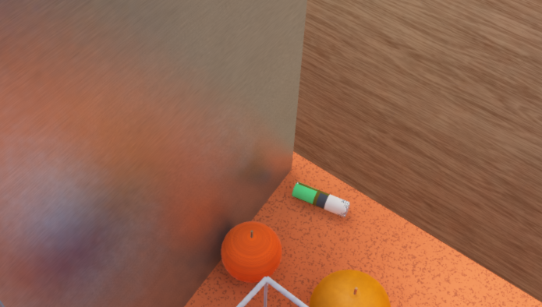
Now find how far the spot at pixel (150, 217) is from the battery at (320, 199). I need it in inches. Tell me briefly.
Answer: Just about 10.5 inches.
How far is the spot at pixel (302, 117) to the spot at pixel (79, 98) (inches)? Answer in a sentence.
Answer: They're about 39.1 inches apart.
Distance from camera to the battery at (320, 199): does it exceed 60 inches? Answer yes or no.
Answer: no
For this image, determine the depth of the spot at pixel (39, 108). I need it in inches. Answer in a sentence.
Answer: It's roughly 12.1 inches from the lens.
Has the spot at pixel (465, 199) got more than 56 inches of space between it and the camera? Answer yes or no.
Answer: no
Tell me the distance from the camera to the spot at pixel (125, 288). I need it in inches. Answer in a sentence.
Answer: The spot at pixel (125, 288) sits about 18.9 inches away.
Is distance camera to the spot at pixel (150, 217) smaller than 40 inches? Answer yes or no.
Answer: yes
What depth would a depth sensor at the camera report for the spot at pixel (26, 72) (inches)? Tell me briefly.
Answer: Maybe 11.3 inches.
